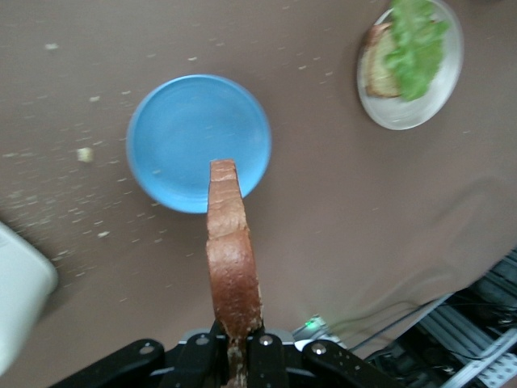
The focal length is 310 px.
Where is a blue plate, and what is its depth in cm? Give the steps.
Location: (198, 119)
Edges: (132, 169), (265, 115)
Apparent size = sqrt((265 - 132)^2 + (169 - 115)^2) = 144 px
Physical size ≈ 20.1 cm
Distance = focal length * physical size / apparent size = 310 * 20.1 / 144 = 43.3 cm
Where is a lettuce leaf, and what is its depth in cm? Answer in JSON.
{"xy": [414, 62], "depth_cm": 48.0}
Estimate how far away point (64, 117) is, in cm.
39.9
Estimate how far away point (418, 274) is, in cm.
73.2
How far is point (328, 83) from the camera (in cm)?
49.4
